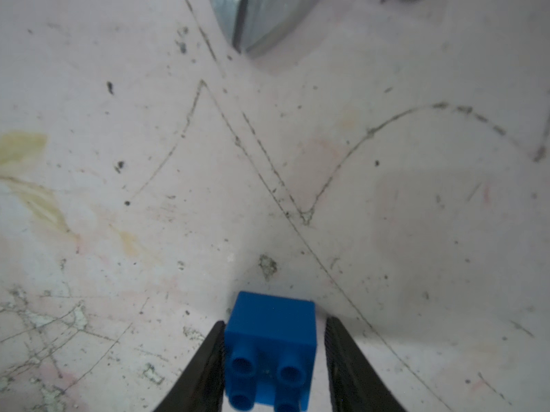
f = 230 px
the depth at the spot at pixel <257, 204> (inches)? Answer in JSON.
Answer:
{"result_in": 3.3}
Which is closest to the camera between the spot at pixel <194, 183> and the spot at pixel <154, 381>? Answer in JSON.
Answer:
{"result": "spot at pixel <194, 183>"}
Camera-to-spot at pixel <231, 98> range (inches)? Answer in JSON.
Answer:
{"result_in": 2.9}
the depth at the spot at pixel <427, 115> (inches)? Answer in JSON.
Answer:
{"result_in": 2.7}
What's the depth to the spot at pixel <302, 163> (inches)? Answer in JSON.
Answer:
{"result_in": 3.1}
